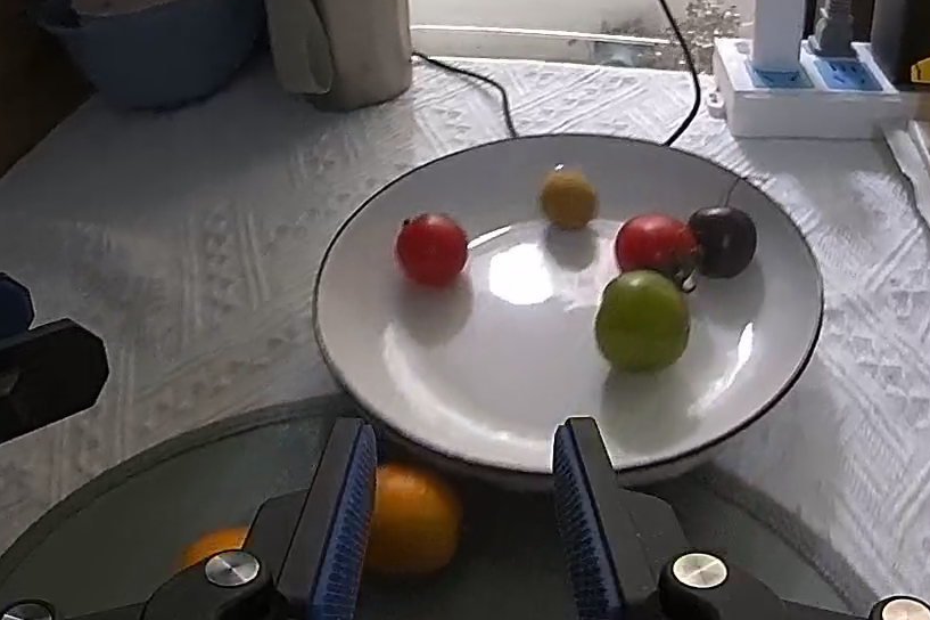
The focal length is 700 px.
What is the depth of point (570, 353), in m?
0.242
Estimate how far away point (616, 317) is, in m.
0.218
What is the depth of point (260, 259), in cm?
31.1
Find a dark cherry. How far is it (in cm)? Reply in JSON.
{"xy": [725, 242], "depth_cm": 24.8}
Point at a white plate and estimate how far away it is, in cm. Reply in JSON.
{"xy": [508, 375], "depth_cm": 23.8}
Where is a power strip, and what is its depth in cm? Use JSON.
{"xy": [804, 84], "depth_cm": 32.8}
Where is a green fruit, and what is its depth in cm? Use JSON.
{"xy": [641, 320], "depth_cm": 21.4}
